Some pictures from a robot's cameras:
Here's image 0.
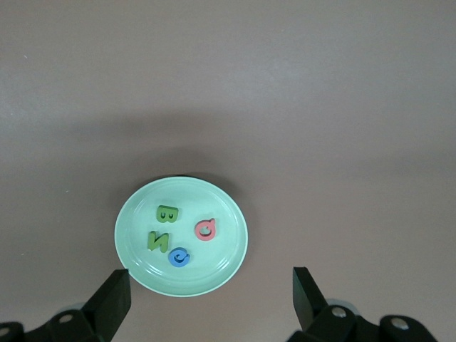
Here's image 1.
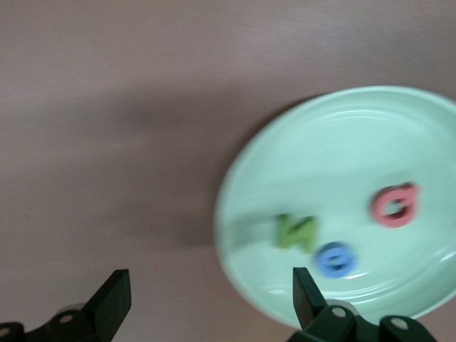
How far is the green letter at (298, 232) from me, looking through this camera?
roughly 21.8 centimeters
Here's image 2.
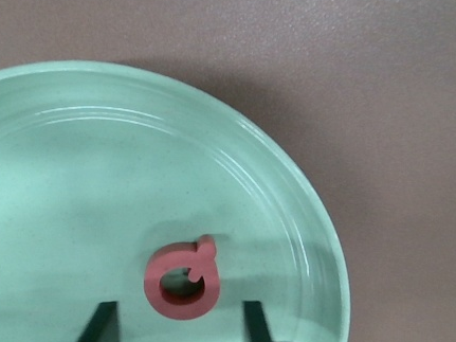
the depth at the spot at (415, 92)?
roughly 16.1 centimeters
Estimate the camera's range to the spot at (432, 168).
roughly 16.9 centimeters
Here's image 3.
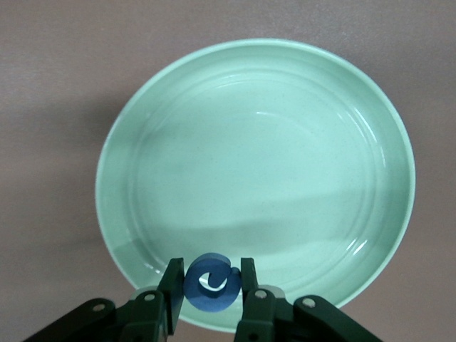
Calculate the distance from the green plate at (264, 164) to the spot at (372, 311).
roughly 16.4 centimeters
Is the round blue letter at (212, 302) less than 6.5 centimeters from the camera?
no
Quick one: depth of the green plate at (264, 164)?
roughly 18.5 centimeters
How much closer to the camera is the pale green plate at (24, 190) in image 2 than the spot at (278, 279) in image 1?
7.1 centimeters
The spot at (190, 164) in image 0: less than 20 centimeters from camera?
no
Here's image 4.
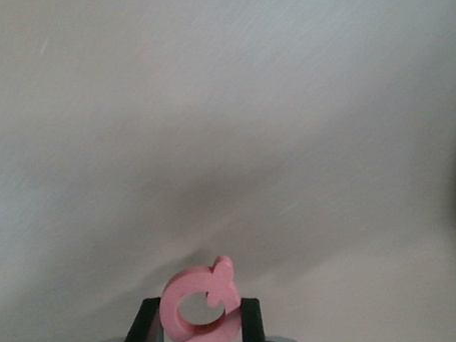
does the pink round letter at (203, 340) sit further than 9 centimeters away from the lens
yes
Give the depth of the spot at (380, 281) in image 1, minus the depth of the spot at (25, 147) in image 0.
-16.1 centimeters
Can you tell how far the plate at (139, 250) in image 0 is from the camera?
roughly 43.1 centimeters
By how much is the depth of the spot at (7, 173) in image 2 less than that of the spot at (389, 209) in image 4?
2.7 centimeters
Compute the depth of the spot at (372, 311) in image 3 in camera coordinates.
roughly 23.1 centimeters
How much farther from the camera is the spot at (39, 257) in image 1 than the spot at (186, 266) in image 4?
6.4 centimeters
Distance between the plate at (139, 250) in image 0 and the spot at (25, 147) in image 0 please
roughly 22.3 centimeters
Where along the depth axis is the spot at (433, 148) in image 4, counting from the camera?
roughly 18.2 centimeters
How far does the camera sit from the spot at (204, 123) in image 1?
roughly 20.1 centimeters
